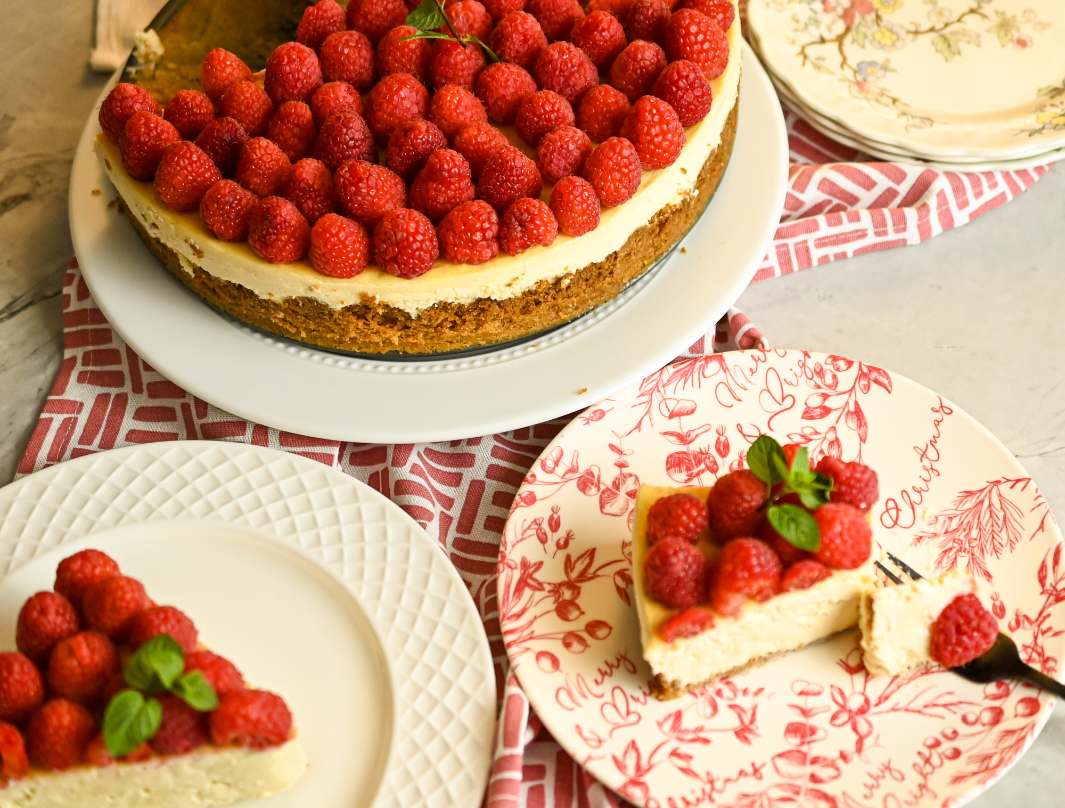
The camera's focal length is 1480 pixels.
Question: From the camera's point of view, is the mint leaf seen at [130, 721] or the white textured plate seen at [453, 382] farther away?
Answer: the white textured plate

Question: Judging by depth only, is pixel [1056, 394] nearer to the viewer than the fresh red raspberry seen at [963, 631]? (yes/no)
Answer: No.

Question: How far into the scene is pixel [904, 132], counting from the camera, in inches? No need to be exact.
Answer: 28 inches, roughly.

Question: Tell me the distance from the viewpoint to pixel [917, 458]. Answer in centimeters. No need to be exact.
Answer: 58 centimeters, roughly.

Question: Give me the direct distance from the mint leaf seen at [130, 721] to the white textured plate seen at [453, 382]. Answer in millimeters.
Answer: Around 196 millimeters, point to point.

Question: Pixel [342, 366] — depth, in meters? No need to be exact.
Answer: It's 0.61 meters away.

